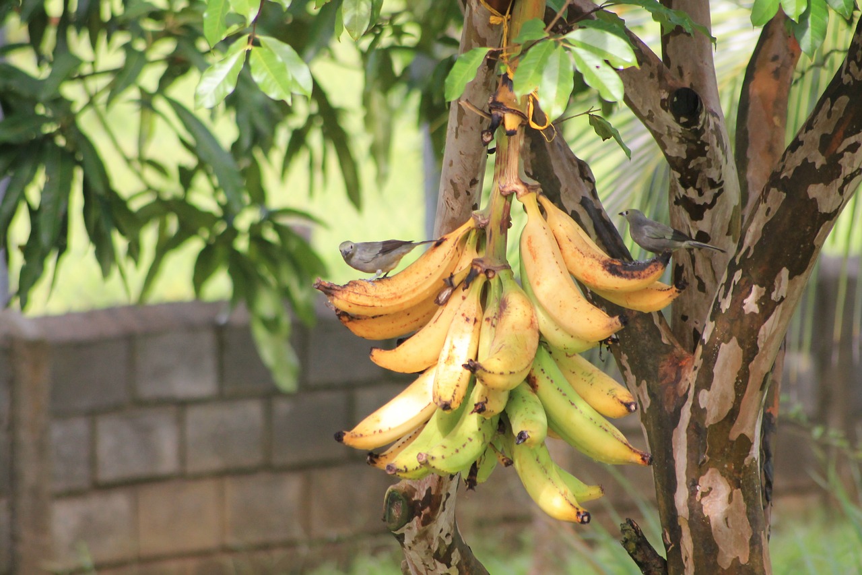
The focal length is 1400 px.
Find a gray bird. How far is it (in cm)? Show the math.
Position in the image: (658, 235)
Edges: (619, 214), (722, 253)
Span in pixels = sqrt((722 - 619)**2 + (253 - 214)**2) = 110 px
Actual span ~ 15.1 cm
Distance = focal length * actual span / span in pixels = 1400 * 15.1 / 110 = 192.2 cm
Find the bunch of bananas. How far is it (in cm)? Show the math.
Position in the image: (501, 345)
Edges: (470, 487), (508, 79)
Span in pixels = sqrt((508 - 470)**2 + (487 - 79)**2) = 410 px
Actual span ~ 52.9 cm
Distance = focal length * actual span / span in pixels = 1400 * 52.9 / 410 = 180.6 cm
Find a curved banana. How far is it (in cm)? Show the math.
Position in the image: (402, 282)
Edges: (336, 307), (474, 226)
Span in pixels = sqrt((474 - 336)**2 + (307 - 226)**2) = 160 px
Actual span ~ 21.1 cm
Distance = focal length * actual span / span in pixels = 1400 * 21.1 / 160 = 184.6 cm
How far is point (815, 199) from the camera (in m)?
1.914
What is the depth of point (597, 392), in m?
1.856
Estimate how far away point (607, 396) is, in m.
1.844
